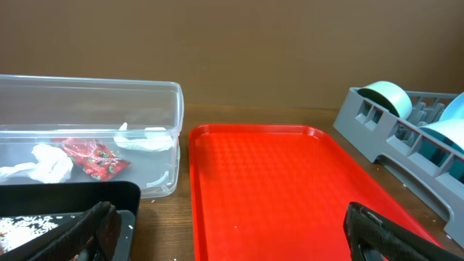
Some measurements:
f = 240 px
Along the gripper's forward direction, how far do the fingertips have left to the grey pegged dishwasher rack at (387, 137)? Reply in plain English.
Measured along the approach axis, the fingertips are short of the grey pegged dishwasher rack at (387, 137) by 12.3 in.
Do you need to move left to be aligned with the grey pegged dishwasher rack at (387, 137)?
nope
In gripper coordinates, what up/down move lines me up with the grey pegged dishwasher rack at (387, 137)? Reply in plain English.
The gripper's vertical error to the grey pegged dishwasher rack at (387, 137), expressed in its own frame, is 5.0 in down.
